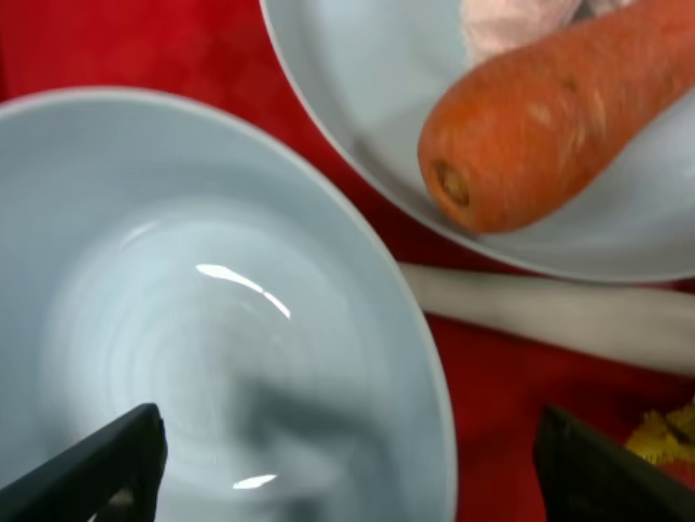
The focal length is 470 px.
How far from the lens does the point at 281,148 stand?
77 millimetres

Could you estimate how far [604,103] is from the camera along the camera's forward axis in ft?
0.327

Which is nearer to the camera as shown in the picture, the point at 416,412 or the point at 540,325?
the point at 416,412

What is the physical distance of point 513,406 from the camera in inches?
5.18

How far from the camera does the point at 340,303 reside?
0.117 meters

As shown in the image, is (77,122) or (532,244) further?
(532,244)

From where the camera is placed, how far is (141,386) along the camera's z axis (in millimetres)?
126

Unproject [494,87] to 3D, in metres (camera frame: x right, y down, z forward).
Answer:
(0.032, -0.037, 0.101)

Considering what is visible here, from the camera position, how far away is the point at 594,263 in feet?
0.410

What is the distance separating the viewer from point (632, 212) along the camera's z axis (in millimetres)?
134

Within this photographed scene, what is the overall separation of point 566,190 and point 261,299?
79 millimetres

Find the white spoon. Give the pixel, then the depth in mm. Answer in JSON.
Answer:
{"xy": [571, 313], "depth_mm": 127}

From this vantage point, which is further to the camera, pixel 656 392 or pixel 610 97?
pixel 656 392

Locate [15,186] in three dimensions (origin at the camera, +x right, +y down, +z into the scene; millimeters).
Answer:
(-69, -16, 98)

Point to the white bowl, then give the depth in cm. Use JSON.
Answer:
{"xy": [151, 319], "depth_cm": 12.6}

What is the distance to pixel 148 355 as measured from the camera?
12.6 cm

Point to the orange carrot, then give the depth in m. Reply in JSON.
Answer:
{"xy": [585, 100], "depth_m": 0.098}

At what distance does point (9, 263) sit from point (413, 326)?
0.097 meters

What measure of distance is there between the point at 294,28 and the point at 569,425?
4.61 inches

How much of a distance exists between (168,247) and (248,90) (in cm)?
5.4
